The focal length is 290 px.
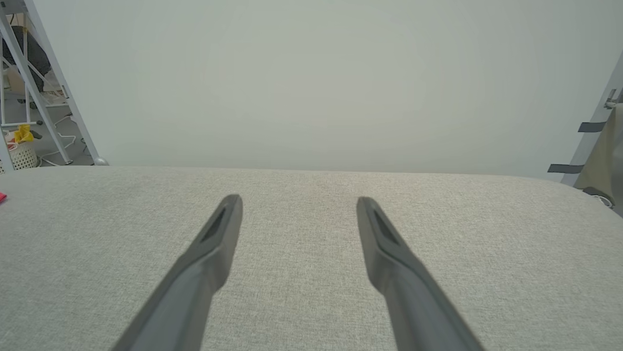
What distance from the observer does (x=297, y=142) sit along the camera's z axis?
674 millimetres

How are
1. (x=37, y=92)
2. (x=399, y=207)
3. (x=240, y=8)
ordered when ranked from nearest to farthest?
(x=399, y=207) → (x=240, y=8) → (x=37, y=92)

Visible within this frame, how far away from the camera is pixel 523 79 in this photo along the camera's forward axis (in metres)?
0.55

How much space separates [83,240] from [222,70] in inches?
16.88

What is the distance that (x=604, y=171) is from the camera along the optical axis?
76.8cm

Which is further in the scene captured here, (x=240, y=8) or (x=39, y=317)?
(x=240, y=8)

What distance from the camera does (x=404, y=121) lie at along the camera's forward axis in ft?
2.02

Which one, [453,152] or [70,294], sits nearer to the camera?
[70,294]

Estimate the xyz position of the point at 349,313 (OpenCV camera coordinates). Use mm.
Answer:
(32, 116, 247)

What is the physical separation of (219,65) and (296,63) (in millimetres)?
170

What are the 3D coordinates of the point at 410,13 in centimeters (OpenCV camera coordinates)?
(17.2, -28.1, 51.4)

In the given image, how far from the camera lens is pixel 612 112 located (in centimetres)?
56.3

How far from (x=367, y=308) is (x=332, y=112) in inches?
17.68

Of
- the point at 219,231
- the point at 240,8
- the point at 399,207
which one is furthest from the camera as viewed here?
the point at 240,8

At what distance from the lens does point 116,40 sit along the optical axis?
0.61m

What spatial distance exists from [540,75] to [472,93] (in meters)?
0.11

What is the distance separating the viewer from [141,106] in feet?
2.25

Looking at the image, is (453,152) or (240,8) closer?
(240,8)

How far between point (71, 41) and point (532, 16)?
93.6 centimetres

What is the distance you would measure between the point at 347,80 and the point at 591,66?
0.42 m

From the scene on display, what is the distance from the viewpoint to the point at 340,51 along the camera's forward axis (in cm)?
56.1

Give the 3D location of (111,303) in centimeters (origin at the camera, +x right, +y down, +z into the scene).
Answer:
(-18.4, 11.8, 25.0)

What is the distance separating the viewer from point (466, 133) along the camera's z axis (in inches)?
24.11
